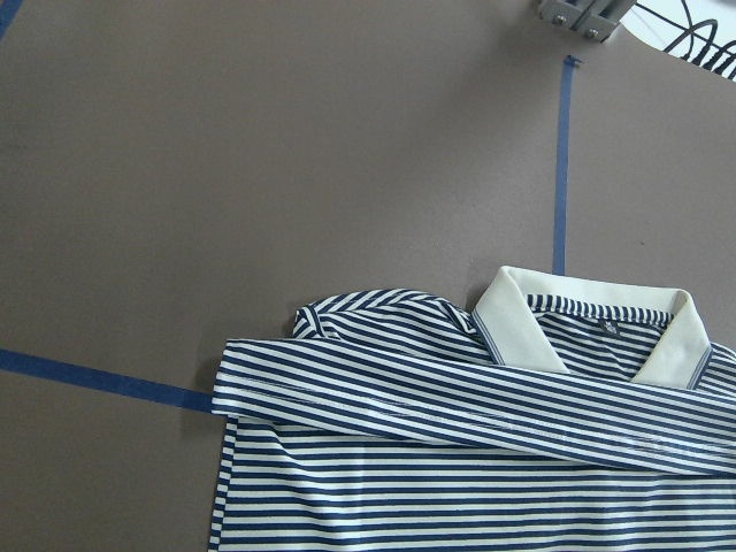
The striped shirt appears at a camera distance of 33.9 centimetres.
